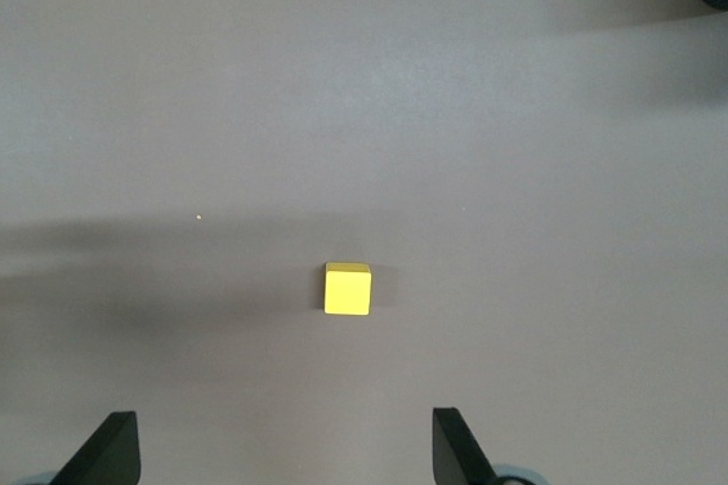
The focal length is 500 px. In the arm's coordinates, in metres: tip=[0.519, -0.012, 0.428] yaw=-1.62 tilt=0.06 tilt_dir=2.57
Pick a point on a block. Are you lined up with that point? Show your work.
Block: pixel (348, 289)
Where the gripper would land: (316, 227)
Error right in the picture ≈ 0.035 m
Error up in the picture ≈ -0.062 m
Picture right, in the arm's axes = (cos(yaw), sin(yaw)) = (cos(-1.62), sin(-1.62)) = (-0.049, -0.999)
Picture up, in the arm's axes = (-sin(yaw), cos(yaw)) = (0.999, -0.049)
Move = error right × picture right + error up × picture up = 0.035 × (-0.049, -0.999) + (-0.062) × (0.999, -0.049) = (-0.064, -0.032) m
Target = tip + move = (0.519, -0.012) + (-0.064, -0.032) = (0.455, -0.044) m
Distance to move = √((-0.064)² + (-0.032)²) = 0.072 m
Lined up (within 0.02 m)? 0.072 ≥ 0.02, so no
